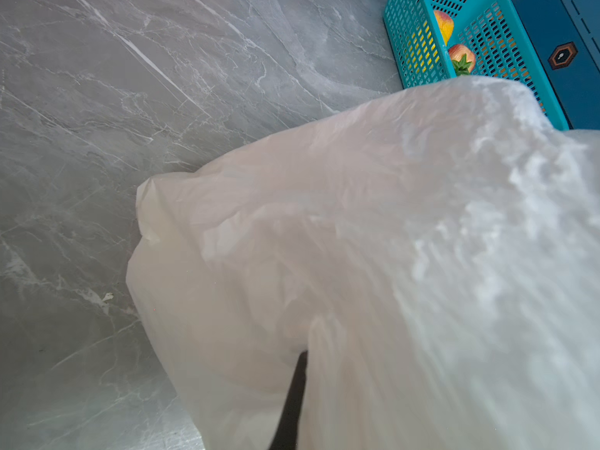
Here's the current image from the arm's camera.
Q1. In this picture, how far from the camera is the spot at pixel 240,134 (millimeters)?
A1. In camera coordinates, the spot at pixel 240,134 has a depth of 326 mm.

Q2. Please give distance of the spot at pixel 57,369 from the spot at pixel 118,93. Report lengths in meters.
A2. The direct distance between the spot at pixel 57,369 and the spot at pixel 118,93 works out to 0.252 m.

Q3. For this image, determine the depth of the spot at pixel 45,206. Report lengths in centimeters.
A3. Looking through the camera, the spot at pixel 45,206 is about 24.4 cm away.

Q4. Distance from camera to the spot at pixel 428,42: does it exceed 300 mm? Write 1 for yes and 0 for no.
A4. 1

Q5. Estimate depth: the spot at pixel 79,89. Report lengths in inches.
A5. Seen from the camera, the spot at pixel 79,89 lies at a depth of 11.0 in.

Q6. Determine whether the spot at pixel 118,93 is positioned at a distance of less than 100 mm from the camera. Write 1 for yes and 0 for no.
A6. 0

